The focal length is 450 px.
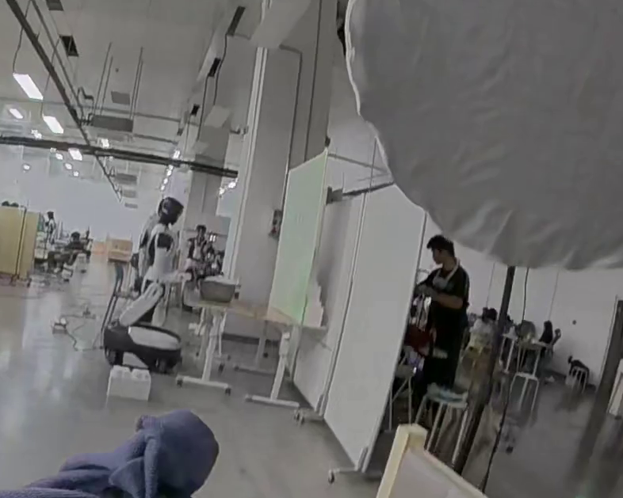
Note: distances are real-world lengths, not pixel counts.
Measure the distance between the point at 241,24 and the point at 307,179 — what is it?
3425mm

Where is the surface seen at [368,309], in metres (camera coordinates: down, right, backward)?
(0.386, 0.385, -3.017)

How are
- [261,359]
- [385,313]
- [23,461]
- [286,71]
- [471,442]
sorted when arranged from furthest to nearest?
[286,71], [261,359], [385,313], [23,461], [471,442]

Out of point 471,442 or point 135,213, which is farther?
point 135,213

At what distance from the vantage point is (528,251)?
96.1 centimetres

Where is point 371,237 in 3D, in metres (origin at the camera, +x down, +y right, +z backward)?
(-0.086, 0.423, -3.197)

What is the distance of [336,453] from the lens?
288.9 centimetres

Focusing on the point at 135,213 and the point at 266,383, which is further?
the point at 135,213

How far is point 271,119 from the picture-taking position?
232.02 inches

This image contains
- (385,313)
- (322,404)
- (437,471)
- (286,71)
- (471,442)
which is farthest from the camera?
(286,71)

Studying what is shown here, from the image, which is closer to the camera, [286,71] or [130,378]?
[130,378]

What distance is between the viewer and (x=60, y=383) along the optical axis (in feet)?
9.44

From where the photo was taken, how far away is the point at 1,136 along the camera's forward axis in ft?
19.17

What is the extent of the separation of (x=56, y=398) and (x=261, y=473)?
5.009 feet

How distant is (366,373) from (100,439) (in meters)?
1.69

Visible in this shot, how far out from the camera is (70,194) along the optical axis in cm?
616.0

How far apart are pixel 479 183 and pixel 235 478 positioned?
199.7 cm

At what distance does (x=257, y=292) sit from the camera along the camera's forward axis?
5.55 m

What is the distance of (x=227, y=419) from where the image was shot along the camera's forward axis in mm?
3048

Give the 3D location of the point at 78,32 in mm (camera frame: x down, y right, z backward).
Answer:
(-3655, -3414, -6089)

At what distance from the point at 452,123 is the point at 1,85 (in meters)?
7.82

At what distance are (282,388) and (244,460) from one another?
1.57 m

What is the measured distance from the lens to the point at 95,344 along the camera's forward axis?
159.79 inches
